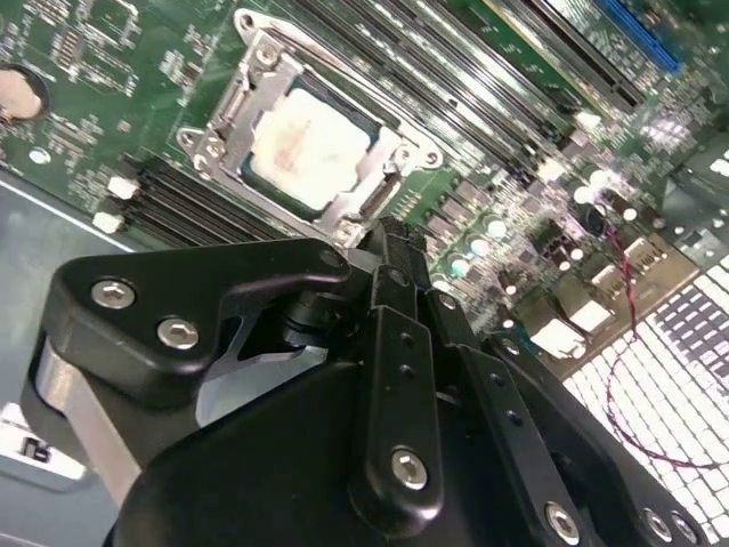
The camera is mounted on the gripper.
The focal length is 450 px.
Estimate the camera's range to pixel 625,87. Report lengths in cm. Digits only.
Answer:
18.0
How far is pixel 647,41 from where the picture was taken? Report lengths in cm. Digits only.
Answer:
17.3
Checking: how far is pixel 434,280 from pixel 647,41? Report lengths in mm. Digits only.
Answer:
134
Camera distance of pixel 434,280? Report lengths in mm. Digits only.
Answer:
235
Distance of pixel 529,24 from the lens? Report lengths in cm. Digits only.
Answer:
17.2
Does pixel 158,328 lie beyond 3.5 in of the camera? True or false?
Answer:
false
